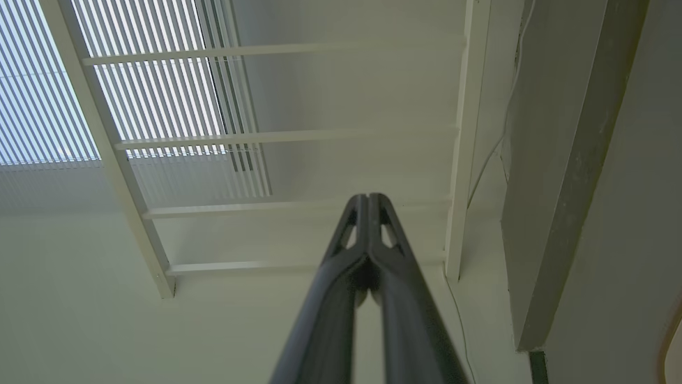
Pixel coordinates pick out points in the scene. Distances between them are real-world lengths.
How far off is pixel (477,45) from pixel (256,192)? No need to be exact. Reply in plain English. That's roughly 0.77 metres.
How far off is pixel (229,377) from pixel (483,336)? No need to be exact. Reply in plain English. That's roughly 0.71 metres.
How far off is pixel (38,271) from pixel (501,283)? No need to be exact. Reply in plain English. That's roughly 1.42 metres.
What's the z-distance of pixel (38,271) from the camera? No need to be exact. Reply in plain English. Roughly 1.09 metres.
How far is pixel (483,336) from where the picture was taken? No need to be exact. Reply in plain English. Depth: 0.95 metres.
